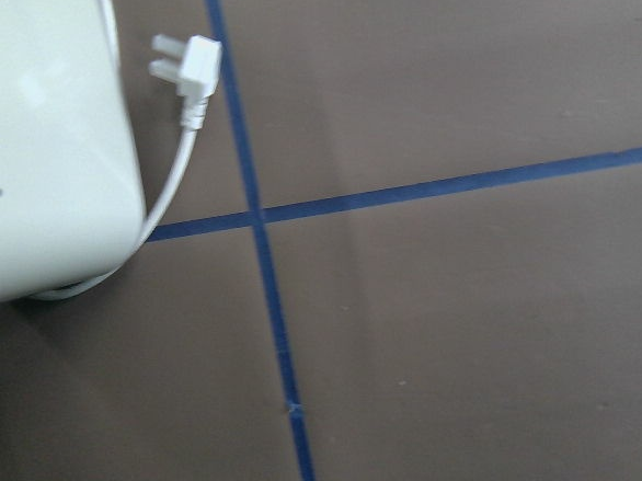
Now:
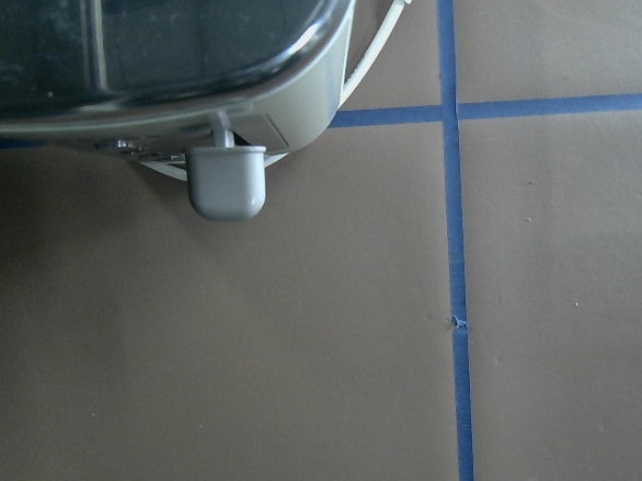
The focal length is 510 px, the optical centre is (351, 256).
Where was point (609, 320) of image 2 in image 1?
[436, 396]
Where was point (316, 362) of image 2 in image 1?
[170, 447]
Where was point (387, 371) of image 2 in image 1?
[234, 454]
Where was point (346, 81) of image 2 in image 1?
[157, 203]
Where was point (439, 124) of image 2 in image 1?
[249, 228]
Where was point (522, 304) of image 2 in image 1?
[349, 386]
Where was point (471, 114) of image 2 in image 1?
[277, 217]
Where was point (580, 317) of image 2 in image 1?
[407, 395]
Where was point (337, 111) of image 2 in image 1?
[155, 228]
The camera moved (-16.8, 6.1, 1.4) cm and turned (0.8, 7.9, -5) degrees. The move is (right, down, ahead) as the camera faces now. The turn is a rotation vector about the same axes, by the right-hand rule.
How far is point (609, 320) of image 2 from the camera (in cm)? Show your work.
Same point in image 1: (436, 396)
Lens distortion: small
Without the rotation = (436, 396) rotated by (-0.8, -7.9, 5) degrees = (353, 406)
Disparity in x = 353 - 609 = -256 px
Pixels from centre = 353 - 351 = 2 px
Depth = (focal length · move right - pixels from centre · move ahead) / disparity = (510 · (-16.8) - 2 · 1.4) / (-256) = (-8568 - 2.8) / (-256) = -8570.8 / (-256) = 33.5 cm
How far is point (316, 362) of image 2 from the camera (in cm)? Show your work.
Same point in image 1: (170, 447)
Lens distortion: small
Without the rotation = (170, 447) rotated by (-0.8, -7.9, 5) degrees = (67, 447)
Disparity in x = 67 - 316 = -249 px
Pixels from centre = 67 - 351 = -284 px
Depth = (focal length · move right - pixels from centre · move ahead) / disparity = (510 · (-16.8) - (-284) · 1.4) / (-249) = (-8568 - (-397.6)) / (-249) = -8170.4 / (-249) = 32.8 cm
